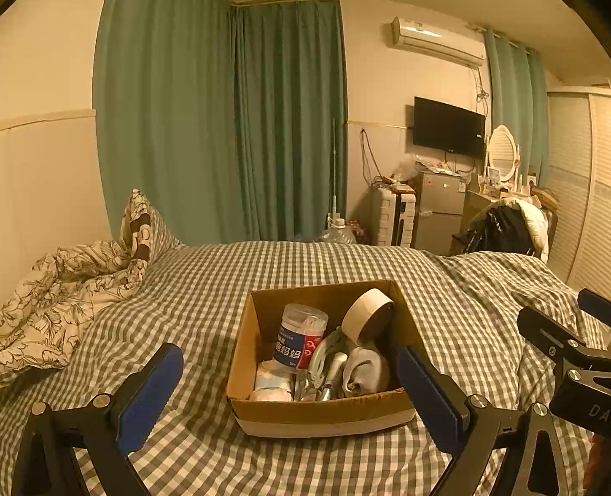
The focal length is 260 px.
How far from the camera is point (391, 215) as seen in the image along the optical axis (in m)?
1.788

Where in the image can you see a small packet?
(272,384)

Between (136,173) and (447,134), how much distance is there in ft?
7.377

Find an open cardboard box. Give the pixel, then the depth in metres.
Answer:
(316,409), 0.210 metres

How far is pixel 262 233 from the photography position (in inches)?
95.22

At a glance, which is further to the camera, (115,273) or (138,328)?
(115,273)

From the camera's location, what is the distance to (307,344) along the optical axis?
0.321 metres

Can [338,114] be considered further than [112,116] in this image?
Yes

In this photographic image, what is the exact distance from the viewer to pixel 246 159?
2.112 metres

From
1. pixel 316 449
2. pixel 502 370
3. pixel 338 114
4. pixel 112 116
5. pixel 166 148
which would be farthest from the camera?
pixel 338 114

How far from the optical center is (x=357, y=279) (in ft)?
1.833

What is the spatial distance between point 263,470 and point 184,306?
0.355 m

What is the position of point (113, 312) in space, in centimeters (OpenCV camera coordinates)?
(-36.1, 11.4, 38.0)

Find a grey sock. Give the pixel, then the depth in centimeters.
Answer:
[367, 371], 27.5 centimeters

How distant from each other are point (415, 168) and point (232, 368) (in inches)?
78.82

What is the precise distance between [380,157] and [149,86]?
178.7cm

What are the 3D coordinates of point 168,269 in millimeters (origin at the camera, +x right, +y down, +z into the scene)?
(-355, 49, 609)

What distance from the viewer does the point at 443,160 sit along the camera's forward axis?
77.41 inches

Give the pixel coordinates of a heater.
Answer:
(392, 215)

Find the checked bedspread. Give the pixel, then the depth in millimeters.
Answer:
(198, 304), 485 millimeters

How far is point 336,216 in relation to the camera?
2.091 metres

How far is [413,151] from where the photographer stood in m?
1.986

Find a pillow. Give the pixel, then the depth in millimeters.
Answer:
(144, 224), 530 millimeters
